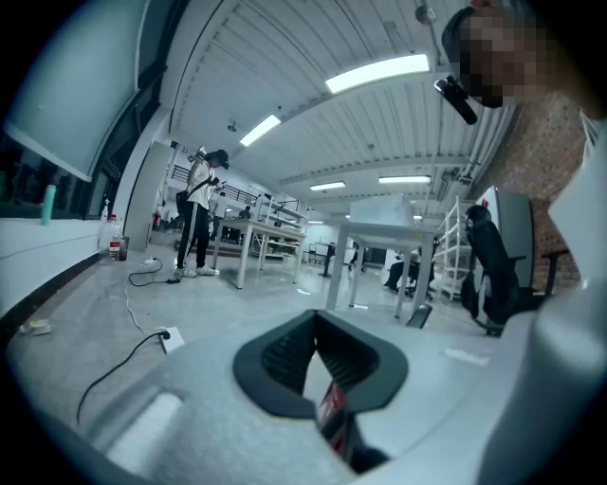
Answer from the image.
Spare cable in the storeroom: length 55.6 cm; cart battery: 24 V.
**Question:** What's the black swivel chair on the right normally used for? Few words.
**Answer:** Sitting at a desk

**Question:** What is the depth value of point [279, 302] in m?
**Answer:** 1.25 m

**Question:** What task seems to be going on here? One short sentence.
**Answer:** The gripper seems to be holding or picking up a small red and black object.

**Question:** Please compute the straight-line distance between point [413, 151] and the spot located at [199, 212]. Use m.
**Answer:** 3.69 m

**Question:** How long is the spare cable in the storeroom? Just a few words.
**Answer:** 55.6 cm

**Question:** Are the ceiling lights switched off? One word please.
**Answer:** No

